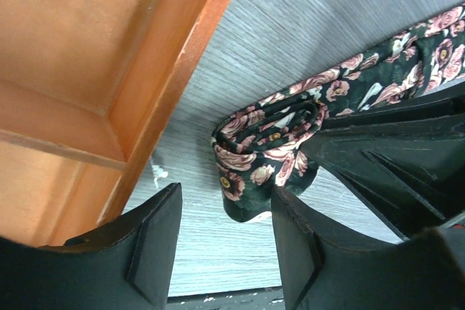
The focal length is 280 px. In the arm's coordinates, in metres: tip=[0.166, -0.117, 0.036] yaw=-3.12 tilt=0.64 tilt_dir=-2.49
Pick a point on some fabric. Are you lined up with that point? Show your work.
Fabric: pixel (432, 55)
Where the gripper would land if it went straight down: (221, 186)
Error right in the picture: about 0.190 m
Error up in the picture: about 0.054 m
Picture right, in the arm's axes = (cos(yaw), sin(yaw)) = (cos(-3.12), sin(-3.12)) = (-1.000, -0.022)
Picture up, in the arm's axes = (-sin(yaw), cos(yaw)) = (0.022, -1.000)
Move = error right * picture right + error up * picture up = 0.190 * (-1.000, -0.022) + 0.054 * (0.022, -1.000) = (-0.189, -0.058) m
Goal = tip + move = (0.166, -0.117) + (-0.189, -0.058) = (-0.023, -0.175) m
Length of the move = sqrt((-0.189)^2 + (-0.058)^2) = 0.198 m
Lined up (within 0.02 m)? 0.198 >= 0.02, so no
